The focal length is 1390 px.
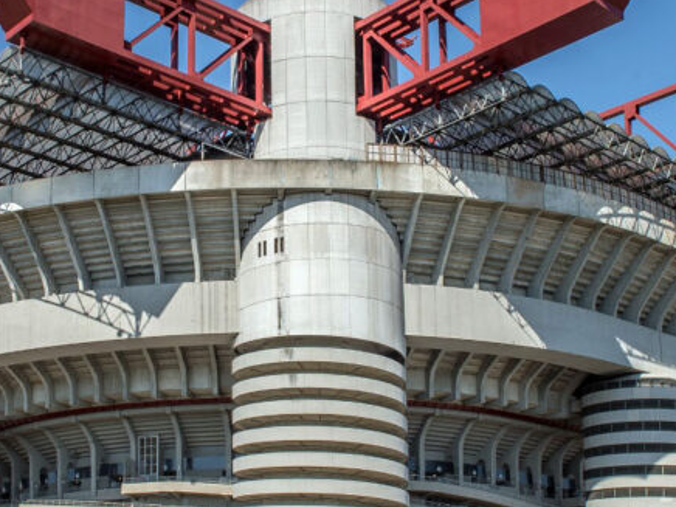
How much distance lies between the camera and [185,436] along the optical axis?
69.2 metres

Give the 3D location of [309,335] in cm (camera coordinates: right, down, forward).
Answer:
(-121, 345, 5811)

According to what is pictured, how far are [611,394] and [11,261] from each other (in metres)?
30.7

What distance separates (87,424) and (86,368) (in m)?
4.78

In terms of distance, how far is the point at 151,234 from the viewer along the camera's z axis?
6146 cm

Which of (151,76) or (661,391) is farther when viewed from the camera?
(661,391)

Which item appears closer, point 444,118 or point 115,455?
point 444,118

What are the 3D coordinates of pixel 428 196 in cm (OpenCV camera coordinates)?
(394, -248, 6050)

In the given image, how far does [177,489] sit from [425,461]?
1330 cm

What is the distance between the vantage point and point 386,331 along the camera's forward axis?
195 ft

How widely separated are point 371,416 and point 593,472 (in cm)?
1756

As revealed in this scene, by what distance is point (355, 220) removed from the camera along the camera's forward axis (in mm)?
59404

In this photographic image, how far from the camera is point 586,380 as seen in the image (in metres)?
72.5

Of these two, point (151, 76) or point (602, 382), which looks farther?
point (602, 382)

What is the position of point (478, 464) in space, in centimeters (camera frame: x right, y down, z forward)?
(750, 1127, 7386)

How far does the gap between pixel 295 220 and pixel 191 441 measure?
15.7m

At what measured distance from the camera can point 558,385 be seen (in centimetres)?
7215

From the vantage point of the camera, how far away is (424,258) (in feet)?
207

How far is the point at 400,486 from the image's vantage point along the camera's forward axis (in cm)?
5987

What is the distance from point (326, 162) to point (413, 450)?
18.8 metres

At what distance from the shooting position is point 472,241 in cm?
6329
